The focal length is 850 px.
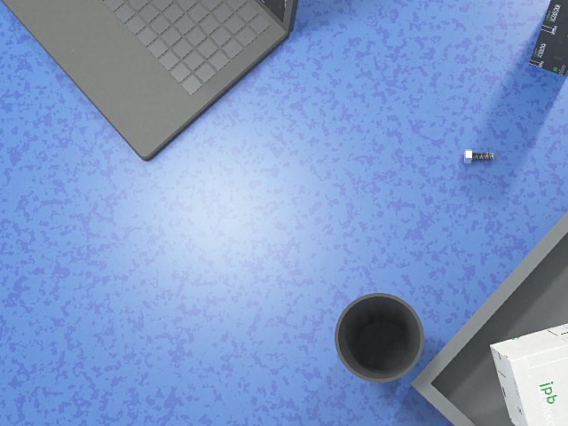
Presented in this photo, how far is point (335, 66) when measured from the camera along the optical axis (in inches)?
34.59

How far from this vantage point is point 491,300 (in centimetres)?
73.0

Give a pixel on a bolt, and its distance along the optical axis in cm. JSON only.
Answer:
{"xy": [477, 156], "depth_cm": 82.6}

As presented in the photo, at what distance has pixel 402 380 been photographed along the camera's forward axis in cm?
79.9

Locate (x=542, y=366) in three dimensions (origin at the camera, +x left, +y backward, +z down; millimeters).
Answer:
(-199, -648, 119)

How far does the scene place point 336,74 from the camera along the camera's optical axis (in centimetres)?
87.6

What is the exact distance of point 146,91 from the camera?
2.921 feet

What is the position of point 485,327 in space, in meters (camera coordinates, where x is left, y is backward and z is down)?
(-0.190, -0.796, 0.108)

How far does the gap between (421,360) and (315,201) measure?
18.8 centimetres

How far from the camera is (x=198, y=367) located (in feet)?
2.724

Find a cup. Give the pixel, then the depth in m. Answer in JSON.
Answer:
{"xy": [379, 337], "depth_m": 0.807}

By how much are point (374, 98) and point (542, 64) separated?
0.170 metres

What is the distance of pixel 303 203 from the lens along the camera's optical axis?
85.1cm

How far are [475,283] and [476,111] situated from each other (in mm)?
174

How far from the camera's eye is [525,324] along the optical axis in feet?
2.594

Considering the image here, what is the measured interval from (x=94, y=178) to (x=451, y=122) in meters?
0.373
